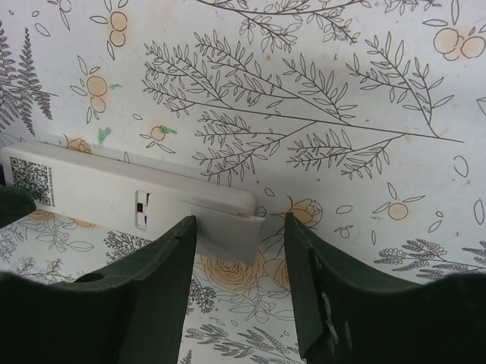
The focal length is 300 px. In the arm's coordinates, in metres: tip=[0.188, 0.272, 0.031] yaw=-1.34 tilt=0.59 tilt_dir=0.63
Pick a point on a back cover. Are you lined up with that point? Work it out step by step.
Back cover: pixel (231, 233)
Where the gripper would land: (240, 223)
Error right in the picture ~ -0.004 m
Error up in the picture ~ -0.005 m
Picture right, in the arm's axes = (cos(yaw), sin(yaw)) = (cos(-1.34), sin(-1.34)) = (0.229, -0.973)
Picture up, in the arm's axes = (-sin(yaw), cos(yaw)) = (0.973, 0.229)
Move = error right * picture right + error up * picture up = -0.004 * (0.229, -0.973) + (-0.005) * (0.973, 0.229) = (-0.006, 0.003) m
New position = tip + move = (0.188, 0.272) + (-0.006, 0.003) = (0.182, 0.275) m
Distance to move = sqrt((-0.006)**2 + 0.003**2) = 0.007 m
Lined up (within 0.02 m)? 0.007 < 0.02, so yes
